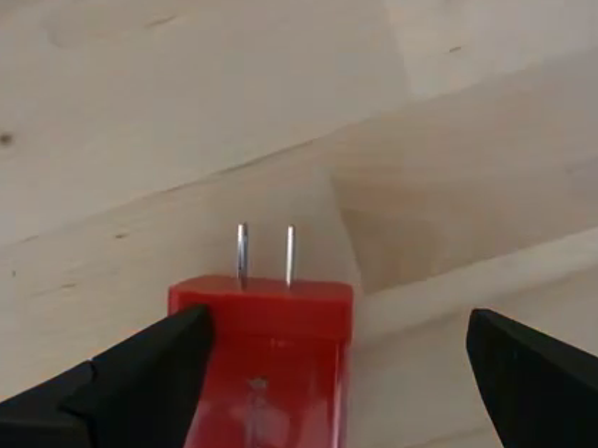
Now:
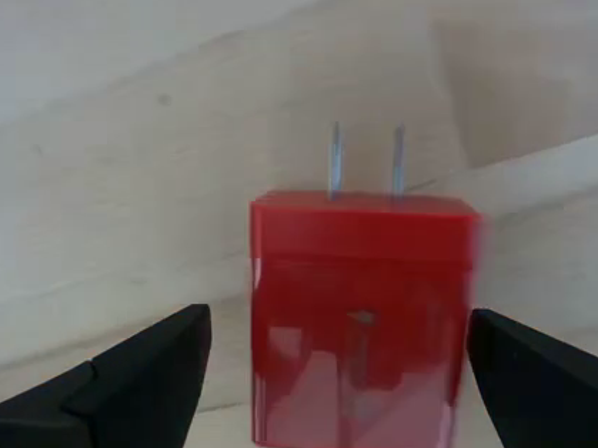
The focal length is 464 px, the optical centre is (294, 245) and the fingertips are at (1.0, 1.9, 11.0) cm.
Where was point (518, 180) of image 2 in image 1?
[405, 300]
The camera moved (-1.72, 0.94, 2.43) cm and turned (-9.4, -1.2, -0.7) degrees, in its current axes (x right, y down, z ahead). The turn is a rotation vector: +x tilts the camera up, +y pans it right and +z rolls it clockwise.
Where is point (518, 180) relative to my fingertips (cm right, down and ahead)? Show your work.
Same point in image 1: (405, 300)
Lens distortion: small
With the camera's turn undone = (405, 300) rotated by (9.4, 1.2, 0.7) degrees = (414, 225)
Parallax in x = 414 - 518 = -104 px
Pixels from centre = 414 - 294 = 120 px
Depth = (focal length * move right - pixels from centre * move ahead) / parallax = (464 * (-1.72) - 120 * 2.43) / (-104) = (-798.08 - 291.6) / (-104) = -1089.68 / (-104) = 10.5 cm
Right of the camera = (x - centre x) * depth / focal length = (518 - 294) * 10.5 / 464 = 5.1 cm
Down from the camera = (y - centre y) * depth / focal length = (180 - 245) * 10.5 / 464 = -1.5 cm
From the fingertips = (right, down, depth) - fingertips = (5.1, -1.5, 10.5) - (1.0, 1.9, 11.0) = (4.1, -3.4, -0.5) cm
Between the fingers? no
